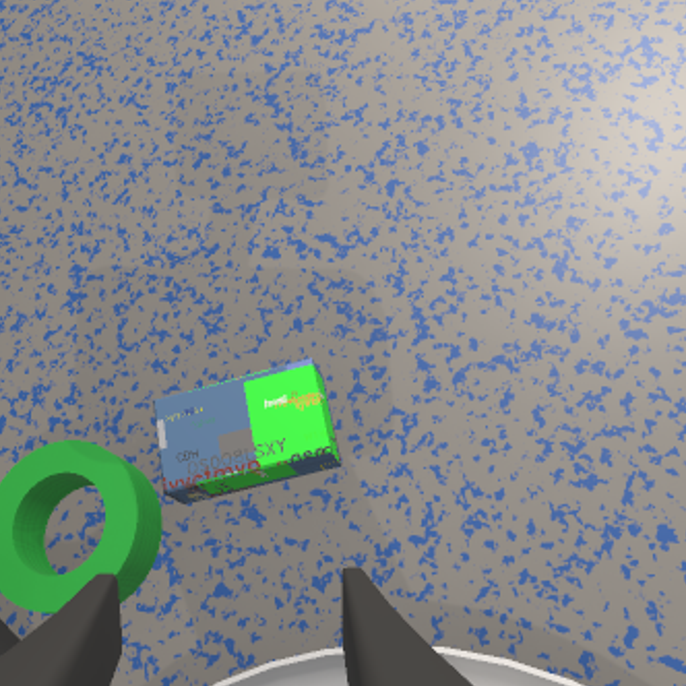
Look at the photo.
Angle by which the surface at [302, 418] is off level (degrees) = 0
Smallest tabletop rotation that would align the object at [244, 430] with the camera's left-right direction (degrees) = 12
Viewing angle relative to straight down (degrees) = 25
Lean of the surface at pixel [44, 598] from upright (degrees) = 90
